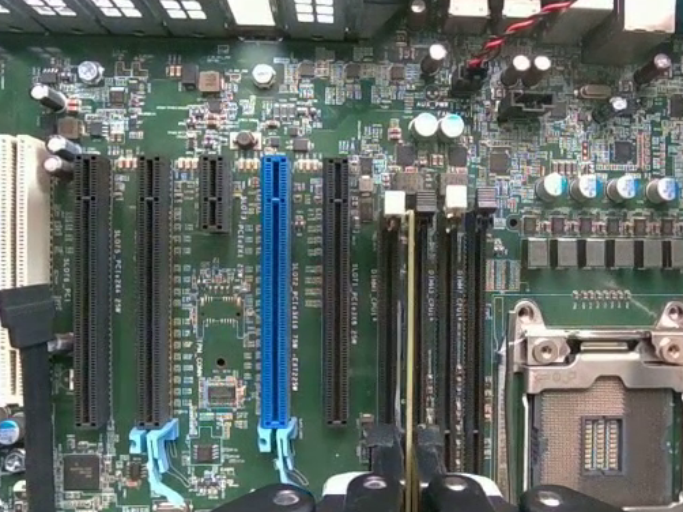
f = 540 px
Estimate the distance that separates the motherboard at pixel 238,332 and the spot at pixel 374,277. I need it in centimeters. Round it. 5 cm
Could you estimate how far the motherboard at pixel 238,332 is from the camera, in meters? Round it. 0.19 m
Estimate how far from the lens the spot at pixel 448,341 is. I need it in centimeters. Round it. 19 cm
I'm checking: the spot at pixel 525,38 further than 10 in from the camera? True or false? false
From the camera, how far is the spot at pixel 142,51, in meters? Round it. 0.19 m
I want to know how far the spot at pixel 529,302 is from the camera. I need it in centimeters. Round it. 19 cm
